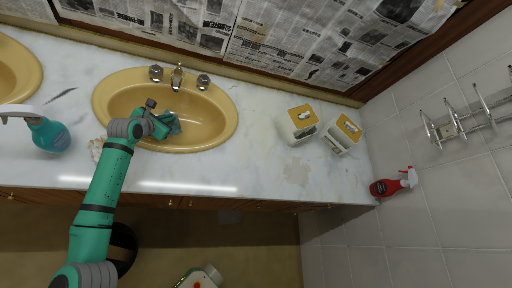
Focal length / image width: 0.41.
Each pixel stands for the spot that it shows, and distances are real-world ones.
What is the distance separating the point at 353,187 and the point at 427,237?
1.086ft

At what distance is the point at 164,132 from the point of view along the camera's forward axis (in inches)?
29.33

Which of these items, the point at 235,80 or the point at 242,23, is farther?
the point at 235,80

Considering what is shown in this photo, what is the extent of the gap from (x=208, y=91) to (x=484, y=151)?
1.053 meters

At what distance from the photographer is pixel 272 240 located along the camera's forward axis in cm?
164.8

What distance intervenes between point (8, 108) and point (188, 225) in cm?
116.6

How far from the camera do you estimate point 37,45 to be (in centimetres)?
79.6

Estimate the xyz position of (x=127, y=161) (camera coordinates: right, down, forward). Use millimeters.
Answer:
(-355, 48, 612)

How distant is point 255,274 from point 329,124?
113.5cm

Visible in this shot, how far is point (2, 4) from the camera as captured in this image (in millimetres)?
706

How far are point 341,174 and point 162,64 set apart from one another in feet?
3.171

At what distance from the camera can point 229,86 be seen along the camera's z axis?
104.0 cm

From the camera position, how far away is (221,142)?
90.4 centimetres

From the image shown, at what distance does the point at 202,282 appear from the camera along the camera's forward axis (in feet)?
3.939

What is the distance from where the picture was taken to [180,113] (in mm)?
1019

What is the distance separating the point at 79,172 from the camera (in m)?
0.698

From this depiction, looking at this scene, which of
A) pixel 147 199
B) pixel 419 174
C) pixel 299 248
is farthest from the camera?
pixel 299 248

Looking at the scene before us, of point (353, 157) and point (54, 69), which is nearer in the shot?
point (54, 69)

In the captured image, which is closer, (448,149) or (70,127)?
(70,127)

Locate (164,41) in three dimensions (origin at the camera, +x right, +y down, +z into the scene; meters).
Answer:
(-0.358, -0.401, 0.868)

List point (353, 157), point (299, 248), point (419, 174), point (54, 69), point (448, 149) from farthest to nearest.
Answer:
point (299, 248)
point (353, 157)
point (419, 174)
point (448, 149)
point (54, 69)

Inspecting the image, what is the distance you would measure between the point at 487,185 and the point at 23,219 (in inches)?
82.86

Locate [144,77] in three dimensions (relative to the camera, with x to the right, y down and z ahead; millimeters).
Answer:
(-447, -267, 888)
